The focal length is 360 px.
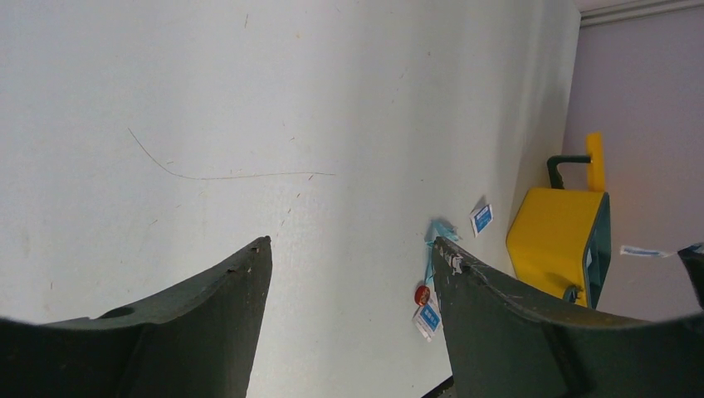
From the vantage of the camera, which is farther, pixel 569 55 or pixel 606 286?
pixel 606 286

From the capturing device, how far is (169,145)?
0.22 m

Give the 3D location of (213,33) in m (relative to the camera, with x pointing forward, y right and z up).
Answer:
(0.234, -0.093, 0.109)

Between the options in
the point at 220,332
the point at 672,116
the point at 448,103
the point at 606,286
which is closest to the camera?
the point at 220,332

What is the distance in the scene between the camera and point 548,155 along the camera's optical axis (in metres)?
0.76

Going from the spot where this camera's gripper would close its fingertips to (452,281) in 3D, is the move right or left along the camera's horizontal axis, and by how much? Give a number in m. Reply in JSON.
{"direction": "right", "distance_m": 0.034}

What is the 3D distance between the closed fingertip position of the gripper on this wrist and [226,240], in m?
0.14

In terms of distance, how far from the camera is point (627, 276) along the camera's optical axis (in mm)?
794

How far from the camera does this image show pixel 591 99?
835 mm

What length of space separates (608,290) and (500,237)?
0.41m

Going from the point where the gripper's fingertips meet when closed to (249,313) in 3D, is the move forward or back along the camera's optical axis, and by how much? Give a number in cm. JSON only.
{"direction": "back", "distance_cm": 3.3}

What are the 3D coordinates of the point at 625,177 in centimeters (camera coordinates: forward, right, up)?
(79.4, 60.9, 5.1)

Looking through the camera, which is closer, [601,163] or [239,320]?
[239,320]

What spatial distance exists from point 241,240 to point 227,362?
0.595ft

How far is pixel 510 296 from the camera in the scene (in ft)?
0.27

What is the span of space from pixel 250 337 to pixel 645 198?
3.072 feet

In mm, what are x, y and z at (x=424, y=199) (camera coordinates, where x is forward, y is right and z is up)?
(439, 86, 0)

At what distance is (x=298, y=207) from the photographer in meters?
0.30

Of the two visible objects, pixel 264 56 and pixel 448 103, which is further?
pixel 448 103

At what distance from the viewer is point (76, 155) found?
0.19 metres

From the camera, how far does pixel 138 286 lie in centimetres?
22.3

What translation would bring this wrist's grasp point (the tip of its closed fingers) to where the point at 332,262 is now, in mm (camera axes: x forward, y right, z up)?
(192, -19, -41)

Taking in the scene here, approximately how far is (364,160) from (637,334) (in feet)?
1.04

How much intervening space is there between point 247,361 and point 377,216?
273mm

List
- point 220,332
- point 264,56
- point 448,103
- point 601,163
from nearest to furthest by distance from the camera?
point 220,332 → point 264,56 → point 448,103 → point 601,163

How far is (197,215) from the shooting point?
0.24 m

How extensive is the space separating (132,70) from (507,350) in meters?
0.23
